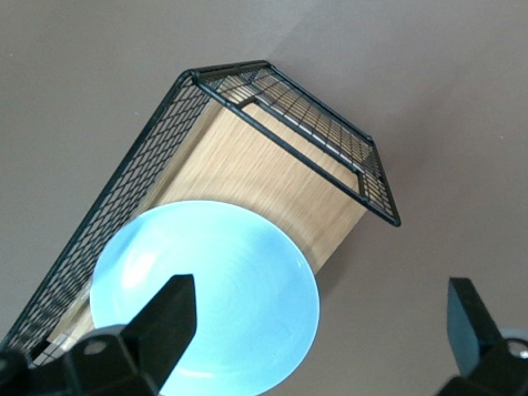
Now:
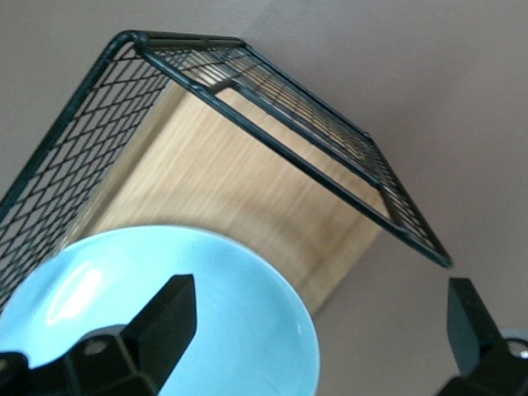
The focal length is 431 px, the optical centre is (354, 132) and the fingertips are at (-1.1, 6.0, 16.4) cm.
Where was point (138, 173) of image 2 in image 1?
[189, 163]
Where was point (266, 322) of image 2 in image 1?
[281, 277]
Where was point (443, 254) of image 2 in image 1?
[396, 220]
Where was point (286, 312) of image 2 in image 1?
[296, 270]
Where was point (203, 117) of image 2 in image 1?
[235, 123]
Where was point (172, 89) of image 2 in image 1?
[213, 103]
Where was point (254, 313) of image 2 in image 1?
[271, 270]
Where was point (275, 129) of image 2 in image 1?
[286, 133]
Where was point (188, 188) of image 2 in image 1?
[224, 174]
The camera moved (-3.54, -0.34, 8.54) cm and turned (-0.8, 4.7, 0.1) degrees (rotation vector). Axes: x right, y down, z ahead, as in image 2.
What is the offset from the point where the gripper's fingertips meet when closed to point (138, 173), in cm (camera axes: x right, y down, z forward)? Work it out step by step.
In image 1: (189, 163)
Lens distortion: small
With the camera's turn undone = (189, 163) rotated by (0.8, -4.7, -0.1) degrees = (147, 158)
Shift in y = 158 - 173 = -15 px
Pixels from centre = 158 - 132 = 26 px
Depth = (focal length * move down - pixels from centre * move ahead) / shift = (431 * (-0.34) - 26 * 8.54) / (-15) = (-146.54 - 222.04) / (-15) = -368.58 / (-15) = 24.6 cm
Right of the camera ~ -12.5 cm
Down from the camera ~ 2.4 cm
From the fingertips = (right, down, depth) - fingertips = (-12.5, 2.4, 24.6) - (-1.1, 6.0, 16.4) = (-11.4, -3.6, 8.2) cm
Would the fingertips close on that exact spot? no
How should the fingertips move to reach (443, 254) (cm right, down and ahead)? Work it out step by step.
In image 1: (396, 220)
Lens distortion: small
With the camera's turn undone = (396, 220) rotated by (0.8, -4.7, -0.1) degrees = (361, 213)
Shift in x = 361 - 443 = -82 px
Pixels from centre = 361 - 354 = 7 px
Depth = (focal length * move right - pixels from centre * move ahead) / shift = (431 * (-3.54) - 7 * 8.54) / (-82) = (-1525.74 - 59.78) / (-82) = -1585.52 / (-82) = 19.3 cm
Right of the camera = (x - centre x) * depth / focal length = (443 - 354) * 19.3 / 431 = 4.0 cm
Down from the camera = (y - centre y) * depth / focal length = (254 - 132) * 19.3 / 431 = 5.5 cm
From the fingertips = (right, down, depth) - fingertips = (4.0, 5.5, 19.3) - (-1.1, 6.0, 16.4) = (5.1, -0.5, 2.9) cm
Would the fingertips close on that exact spot? no
